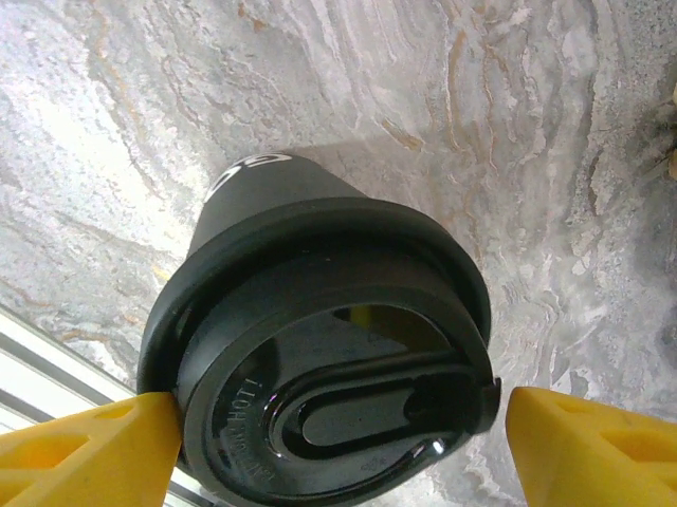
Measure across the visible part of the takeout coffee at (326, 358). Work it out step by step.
Actual span ~ 7.8 cm
Endpoints: (167, 283), (482, 432)
Span in the image = sqrt((482 - 167)**2 + (432 - 283)**2) = 348 px
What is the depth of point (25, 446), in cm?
6.9
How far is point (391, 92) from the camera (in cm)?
18.4
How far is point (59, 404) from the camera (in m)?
0.223
